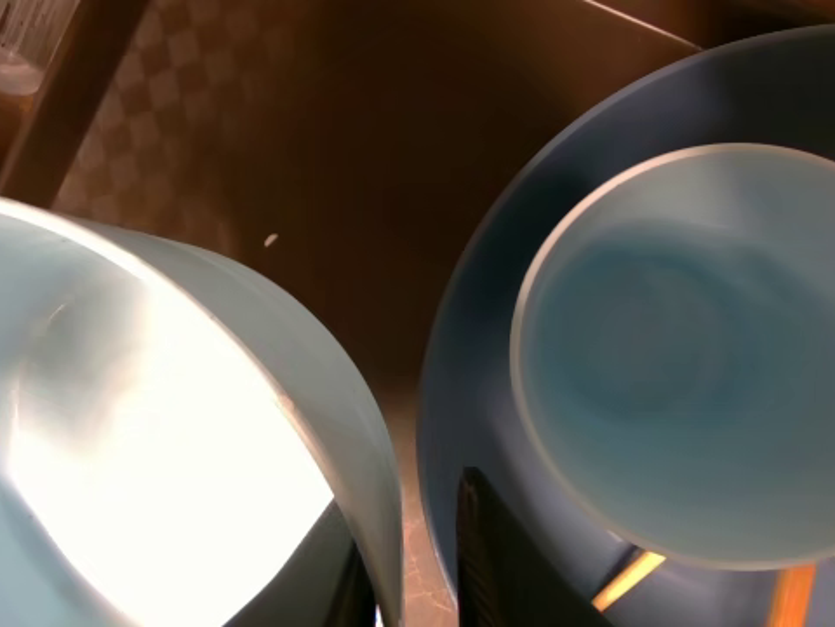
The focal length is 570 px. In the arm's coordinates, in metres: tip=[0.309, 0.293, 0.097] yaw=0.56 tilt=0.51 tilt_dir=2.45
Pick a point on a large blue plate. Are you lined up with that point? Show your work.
Large blue plate: pixel (461, 349)
Spot straight below the gripper: (440, 453)
Offset right in the image ~ 0.004 m
Offset up in the image ~ 0.028 m
Image right, in the arm's axes = (cos(yaw), sin(yaw)) = (cos(0.56), sin(0.56)) = (0.847, 0.531)
Image up, in the arm's axes = (-sin(yaw), cos(yaw)) = (-0.531, 0.847)
Move = offset right * image right + offset up * image up = 0.004 * (0.847, 0.531) + 0.028 * (-0.531, 0.847) = (-0.011, 0.026) m
Goal = tip + move = (0.309, 0.293) + (-0.011, 0.026) = (0.298, 0.319) m
Distance to move = sqrt((-0.011)**2 + 0.026**2) = 0.028 m
Lined up (within 0.02 m)? 0.028 >= 0.02, so no
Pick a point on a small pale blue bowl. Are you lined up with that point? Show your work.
Small pale blue bowl: pixel (722, 349)
Spot straight below the gripper: (440, 453)
Offset right in the image ~ 0.082 m
Offset up in the image ~ 0.028 m
Image right, in the arm's axes = (cos(yaw), sin(yaw)) = (cos(0.56), sin(0.56)) = (0.847, 0.531)
Image up, in the arm's axes = (-sin(yaw), cos(yaw)) = (-0.531, 0.847)
Move = offset right * image right + offset up * image up = 0.082 * (0.847, 0.531) + 0.028 * (-0.531, 0.847) = (0.055, 0.067) m
Goal = tip + move = (0.309, 0.293) + (0.055, 0.067) = (0.364, 0.360) m
Distance to move = sqrt(0.055**2 + 0.067**2) = 0.087 m
Lined up (within 0.02 m)? 0.087 >= 0.02, so no
